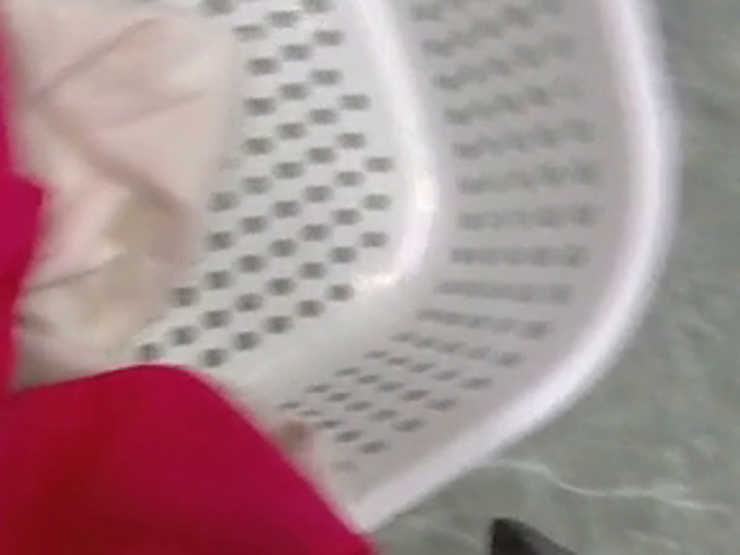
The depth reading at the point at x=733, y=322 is 408 mm.
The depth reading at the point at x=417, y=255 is 341 mm.
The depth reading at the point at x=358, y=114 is 335 mm.
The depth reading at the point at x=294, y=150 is 326 mm.
